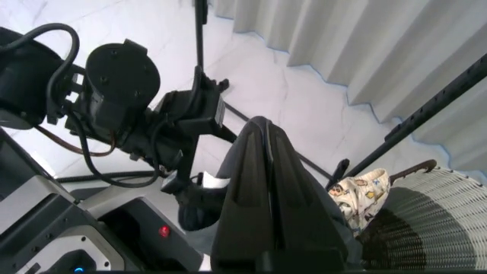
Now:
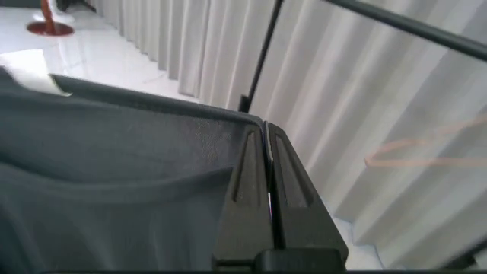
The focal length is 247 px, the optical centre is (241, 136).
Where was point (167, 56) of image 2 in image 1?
out of view
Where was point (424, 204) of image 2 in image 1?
[427, 44]
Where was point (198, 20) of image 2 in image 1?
out of view
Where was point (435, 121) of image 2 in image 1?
out of view
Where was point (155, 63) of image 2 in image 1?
out of view
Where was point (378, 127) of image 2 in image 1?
out of view
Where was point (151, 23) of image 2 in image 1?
out of view
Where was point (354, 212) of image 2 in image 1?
[348, 73]
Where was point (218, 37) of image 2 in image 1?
out of view
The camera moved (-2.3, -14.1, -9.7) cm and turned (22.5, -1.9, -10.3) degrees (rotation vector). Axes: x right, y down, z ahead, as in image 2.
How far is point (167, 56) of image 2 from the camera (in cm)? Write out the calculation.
Match in image 1: out of view, so can't triangulate
Depth ≈ 226.6 cm
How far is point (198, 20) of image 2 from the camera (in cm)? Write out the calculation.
Match in image 1: out of view, so can't triangulate
Depth ≈ 188.0 cm
